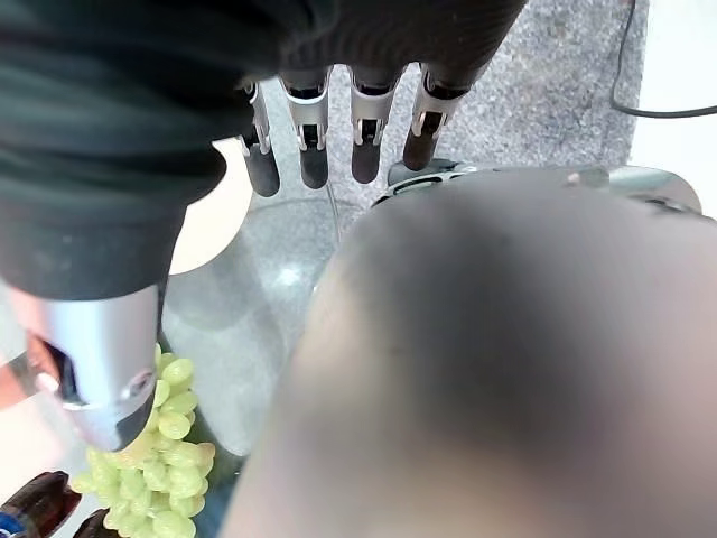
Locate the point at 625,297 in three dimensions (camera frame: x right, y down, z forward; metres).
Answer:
(0.073, 0.002, 0.091)

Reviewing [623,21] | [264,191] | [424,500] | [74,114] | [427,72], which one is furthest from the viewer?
[623,21]

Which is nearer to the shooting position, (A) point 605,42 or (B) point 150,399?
(B) point 150,399

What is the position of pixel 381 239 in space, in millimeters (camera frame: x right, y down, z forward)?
(14, -17, 126)

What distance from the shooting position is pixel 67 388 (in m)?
0.06

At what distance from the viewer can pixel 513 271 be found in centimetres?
10.1

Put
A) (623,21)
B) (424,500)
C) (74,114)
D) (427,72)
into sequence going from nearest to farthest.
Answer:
(74,114), (424,500), (427,72), (623,21)

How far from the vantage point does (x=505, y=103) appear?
609 millimetres

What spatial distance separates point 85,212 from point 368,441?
2.44 inches

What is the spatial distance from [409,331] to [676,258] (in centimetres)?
7.9

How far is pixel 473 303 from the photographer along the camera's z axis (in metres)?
0.09

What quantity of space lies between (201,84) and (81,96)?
1.3cm

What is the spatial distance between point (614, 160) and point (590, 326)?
2.291 feet

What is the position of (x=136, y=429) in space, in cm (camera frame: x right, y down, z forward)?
(-4.6, 3.2, 8.0)

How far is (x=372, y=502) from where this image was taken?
0.07 m

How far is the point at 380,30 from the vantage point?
0.200ft

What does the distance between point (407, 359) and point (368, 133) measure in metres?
0.09

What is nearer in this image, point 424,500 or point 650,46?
point 424,500

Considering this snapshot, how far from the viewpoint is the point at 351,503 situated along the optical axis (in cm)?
6.6

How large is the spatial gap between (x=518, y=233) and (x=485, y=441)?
7.0 centimetres

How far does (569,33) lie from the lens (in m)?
0.58

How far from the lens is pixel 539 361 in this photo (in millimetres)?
81

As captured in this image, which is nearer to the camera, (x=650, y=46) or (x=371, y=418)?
(x=371, y=418)
